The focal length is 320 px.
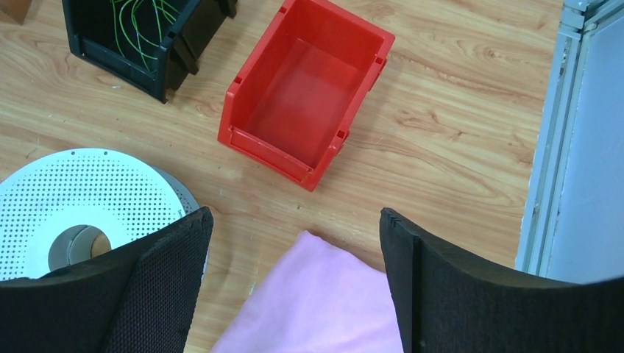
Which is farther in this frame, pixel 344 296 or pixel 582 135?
pixel 582 135

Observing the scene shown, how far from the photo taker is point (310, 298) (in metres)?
0.319

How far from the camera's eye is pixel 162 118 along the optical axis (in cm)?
37.6

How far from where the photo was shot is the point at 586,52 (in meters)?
0.454

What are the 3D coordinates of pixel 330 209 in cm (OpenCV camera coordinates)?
(2.5, 4.1, 37.2)

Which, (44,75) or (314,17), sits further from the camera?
(44,75)

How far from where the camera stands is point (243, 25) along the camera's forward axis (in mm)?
403

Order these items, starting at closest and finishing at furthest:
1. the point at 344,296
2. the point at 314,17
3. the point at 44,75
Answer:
the point at 344,296 → the point at 314,17 → the point at 44,75

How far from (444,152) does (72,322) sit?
1.310ft

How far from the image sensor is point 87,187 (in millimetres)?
293

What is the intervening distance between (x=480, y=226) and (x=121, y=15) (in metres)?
0.495

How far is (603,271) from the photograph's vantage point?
35.3cm

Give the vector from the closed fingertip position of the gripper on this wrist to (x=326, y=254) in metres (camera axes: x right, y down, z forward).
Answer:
(0.024, 0.062, 0.176)

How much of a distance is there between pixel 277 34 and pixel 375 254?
26.6 centimetres

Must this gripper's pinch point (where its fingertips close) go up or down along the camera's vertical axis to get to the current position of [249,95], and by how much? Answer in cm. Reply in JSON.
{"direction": "up", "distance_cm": 10.5}

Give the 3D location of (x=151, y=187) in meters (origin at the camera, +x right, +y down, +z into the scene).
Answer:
(-0.148, 0.012, 0.296)

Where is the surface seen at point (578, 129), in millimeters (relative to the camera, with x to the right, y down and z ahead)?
(375, -62, 435)

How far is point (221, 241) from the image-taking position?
1.174 feet

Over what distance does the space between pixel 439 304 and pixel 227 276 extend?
308 millimetres

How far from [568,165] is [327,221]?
0.346m

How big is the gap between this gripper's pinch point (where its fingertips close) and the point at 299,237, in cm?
18.9

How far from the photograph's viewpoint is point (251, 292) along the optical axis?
351mm

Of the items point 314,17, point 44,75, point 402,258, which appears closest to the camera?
point 402,258

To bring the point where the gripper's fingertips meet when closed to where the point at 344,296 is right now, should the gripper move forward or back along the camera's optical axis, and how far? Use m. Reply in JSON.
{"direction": "forward", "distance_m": 0.173}

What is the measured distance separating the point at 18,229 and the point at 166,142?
0.156 m

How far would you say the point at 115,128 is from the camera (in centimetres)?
37.0

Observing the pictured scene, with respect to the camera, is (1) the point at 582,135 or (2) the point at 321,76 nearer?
(2) the point at 321,76
